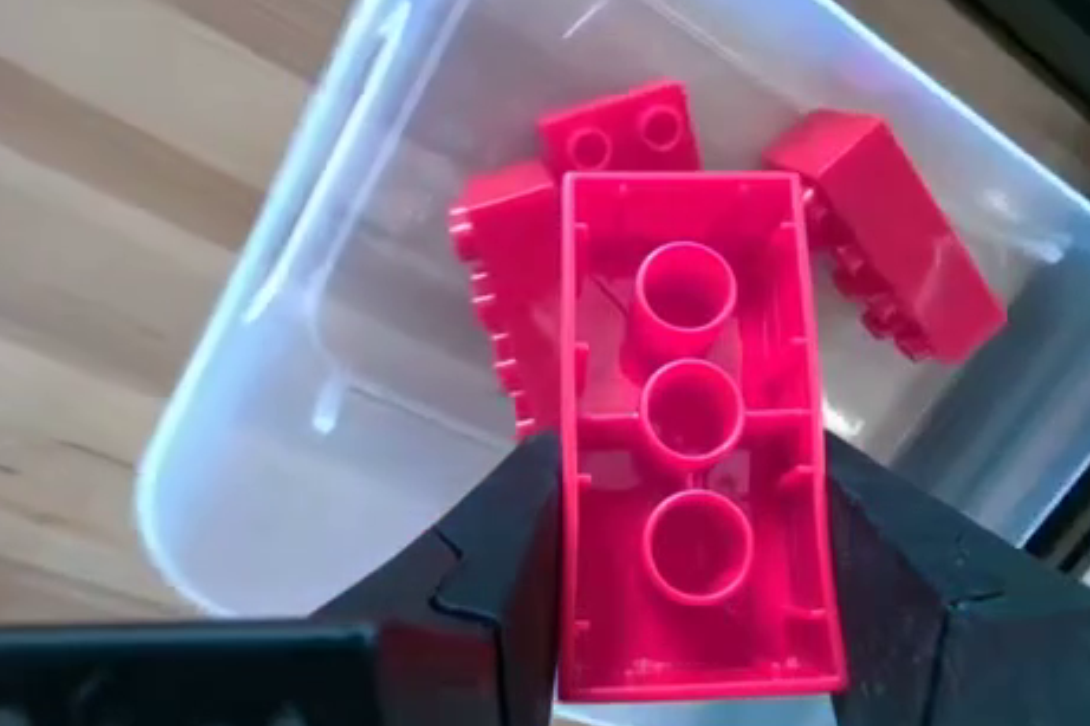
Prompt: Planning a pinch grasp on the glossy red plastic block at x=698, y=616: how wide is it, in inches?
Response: 1.2 in

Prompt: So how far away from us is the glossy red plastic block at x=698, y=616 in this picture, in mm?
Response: 91 mm

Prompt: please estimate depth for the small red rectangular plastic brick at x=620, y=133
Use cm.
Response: 15.9 cm

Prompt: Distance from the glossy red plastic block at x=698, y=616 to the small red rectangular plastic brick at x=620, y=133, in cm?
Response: 10.1 cm

